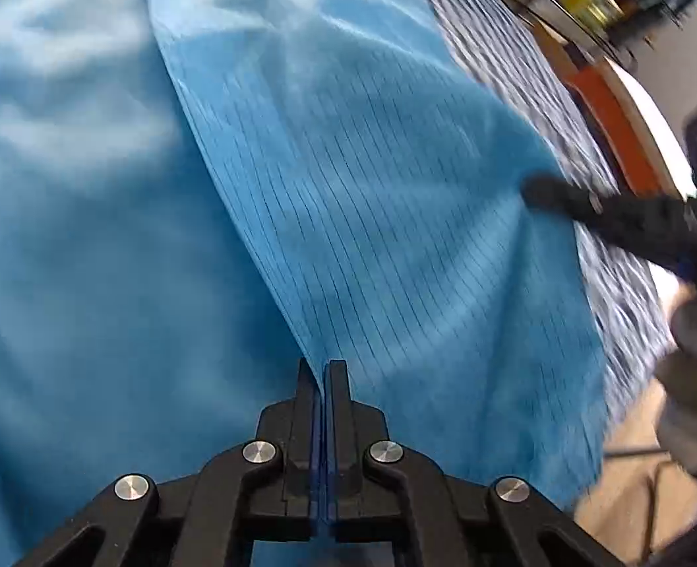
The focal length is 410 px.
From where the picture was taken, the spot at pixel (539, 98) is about 34 cm away.
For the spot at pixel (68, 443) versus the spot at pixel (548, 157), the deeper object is the spot at pixel (548, 157).
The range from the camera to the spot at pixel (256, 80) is 14 cm.
